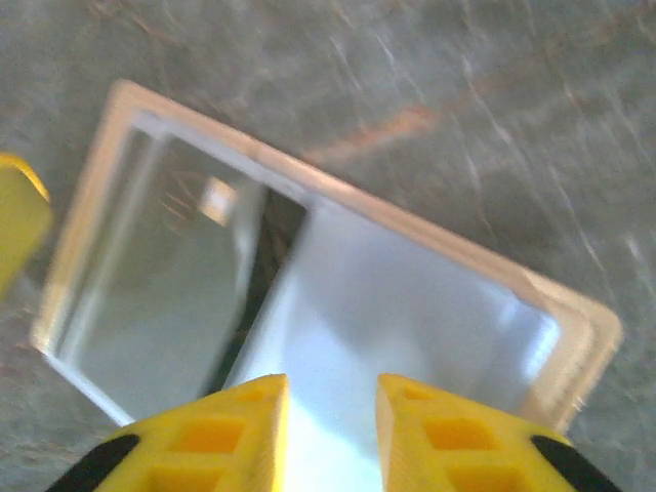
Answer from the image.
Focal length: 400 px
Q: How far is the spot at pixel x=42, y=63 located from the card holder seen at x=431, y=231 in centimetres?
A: approximately 17.2 cm
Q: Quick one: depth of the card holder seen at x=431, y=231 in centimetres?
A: approximately 9.9 cm
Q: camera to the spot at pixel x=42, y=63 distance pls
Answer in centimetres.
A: approximately 16.3 cm
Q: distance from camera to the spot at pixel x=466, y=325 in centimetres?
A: approximately 9.5 cm
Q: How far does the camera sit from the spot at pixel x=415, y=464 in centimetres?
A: approximately 5.7 cm
